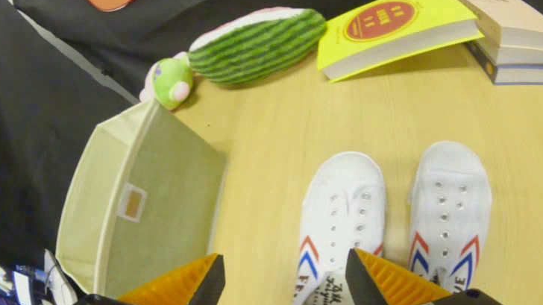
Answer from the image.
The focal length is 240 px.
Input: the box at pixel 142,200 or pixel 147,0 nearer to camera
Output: box at pixel 142,200
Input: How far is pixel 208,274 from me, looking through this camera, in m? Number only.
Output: 0.111
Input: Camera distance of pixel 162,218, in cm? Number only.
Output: 24.5
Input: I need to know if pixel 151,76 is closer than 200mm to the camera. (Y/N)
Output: N.
